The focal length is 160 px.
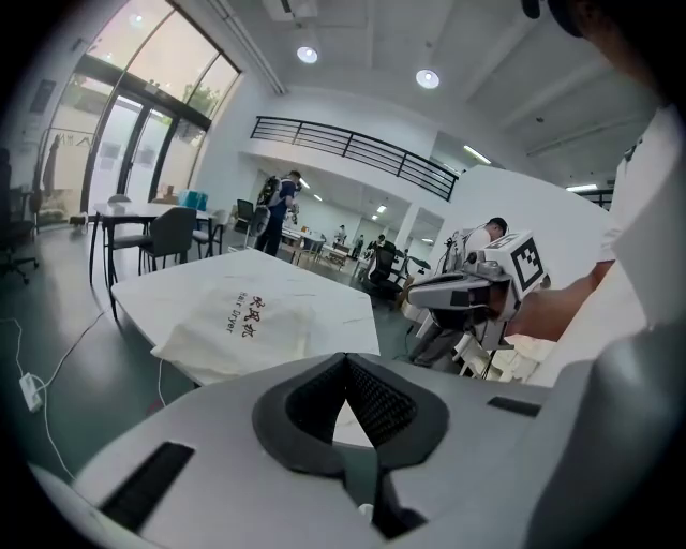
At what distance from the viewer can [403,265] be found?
3570mm

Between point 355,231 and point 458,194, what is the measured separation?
11.940ft

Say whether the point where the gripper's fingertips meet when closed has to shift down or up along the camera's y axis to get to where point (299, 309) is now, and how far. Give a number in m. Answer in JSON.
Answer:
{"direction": "down", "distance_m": 0.039}

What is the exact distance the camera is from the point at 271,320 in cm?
33.2

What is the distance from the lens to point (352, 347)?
1.353ft

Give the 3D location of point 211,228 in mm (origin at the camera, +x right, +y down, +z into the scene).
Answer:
(-1472, -497, 1470)

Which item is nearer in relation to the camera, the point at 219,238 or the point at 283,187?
the point at 219,238

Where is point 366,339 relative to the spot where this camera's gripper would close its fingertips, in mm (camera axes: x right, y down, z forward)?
(59, 149, 365)

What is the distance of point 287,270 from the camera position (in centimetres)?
76.2

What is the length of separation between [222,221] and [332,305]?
6.639 ft

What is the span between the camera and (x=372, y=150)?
3.71 m

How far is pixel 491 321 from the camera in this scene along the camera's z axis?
16.3cm

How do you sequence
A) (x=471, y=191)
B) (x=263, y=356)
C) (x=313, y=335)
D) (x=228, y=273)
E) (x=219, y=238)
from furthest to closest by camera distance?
(x=471, y=191)
(x=219, y=238)
(x=228, y=273)
(x=313, y=335)
(x=263, y=356)

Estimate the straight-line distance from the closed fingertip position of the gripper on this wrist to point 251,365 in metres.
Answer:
0.25

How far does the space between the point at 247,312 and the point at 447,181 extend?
5.34m

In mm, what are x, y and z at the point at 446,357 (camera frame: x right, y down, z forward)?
(1446, 1193, 1920)

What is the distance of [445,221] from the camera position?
3.71 metres

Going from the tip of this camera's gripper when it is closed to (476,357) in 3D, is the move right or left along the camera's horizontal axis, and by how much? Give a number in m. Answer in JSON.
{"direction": "right", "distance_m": 1.426}

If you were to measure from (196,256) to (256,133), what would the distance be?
15.093 ft

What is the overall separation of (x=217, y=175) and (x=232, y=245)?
7.958 ft

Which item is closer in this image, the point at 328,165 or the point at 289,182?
the point at 289,182

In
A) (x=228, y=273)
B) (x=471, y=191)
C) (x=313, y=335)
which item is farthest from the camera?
(x=471, y=191)

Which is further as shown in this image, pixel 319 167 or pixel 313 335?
pixel 319 167

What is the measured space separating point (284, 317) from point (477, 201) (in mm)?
3940

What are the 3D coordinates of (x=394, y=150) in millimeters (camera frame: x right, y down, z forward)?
(1376, -3344, 3671)

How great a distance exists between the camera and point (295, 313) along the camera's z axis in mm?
383

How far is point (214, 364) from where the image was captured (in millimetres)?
209
